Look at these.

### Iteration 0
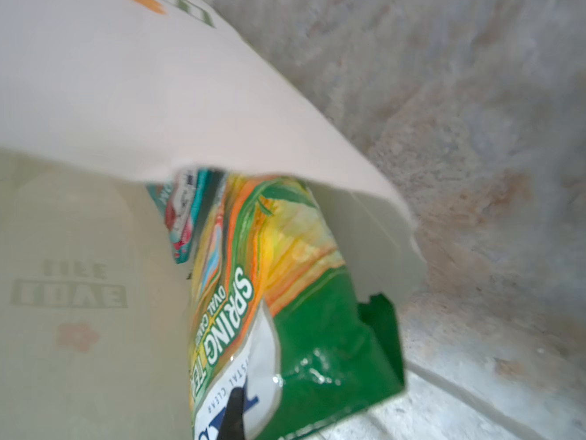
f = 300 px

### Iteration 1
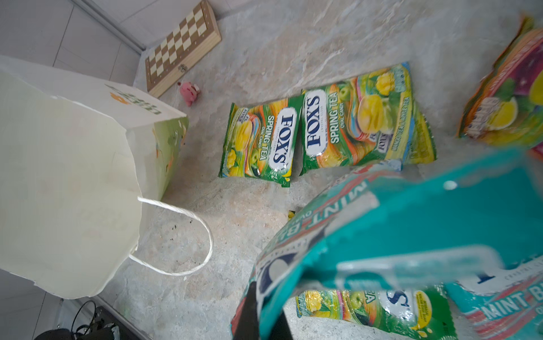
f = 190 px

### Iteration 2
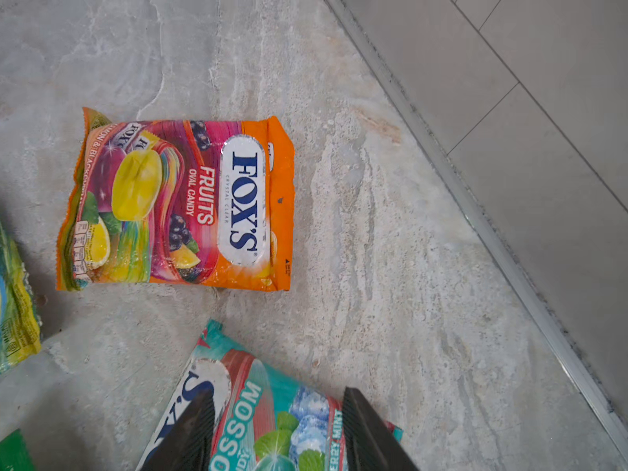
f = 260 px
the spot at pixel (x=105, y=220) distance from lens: 15.7 cm
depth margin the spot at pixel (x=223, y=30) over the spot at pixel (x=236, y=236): 10.1 cm
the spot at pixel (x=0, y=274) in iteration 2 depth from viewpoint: 14.7 cm
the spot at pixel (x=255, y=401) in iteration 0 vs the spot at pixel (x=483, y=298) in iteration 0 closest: The spot at pixel (x=255, y=401) in iteration 0
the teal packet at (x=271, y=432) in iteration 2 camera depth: 14.8 cm
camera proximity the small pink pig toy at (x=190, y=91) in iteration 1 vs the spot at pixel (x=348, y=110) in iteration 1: The spot at pixel (x=348, y=110) in iteration 1
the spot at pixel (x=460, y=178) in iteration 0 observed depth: 13.7 cm
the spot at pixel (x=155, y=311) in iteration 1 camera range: 40.0 cm
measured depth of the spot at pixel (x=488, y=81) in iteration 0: 13.4 cm
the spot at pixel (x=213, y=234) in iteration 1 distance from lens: 36.8 cm
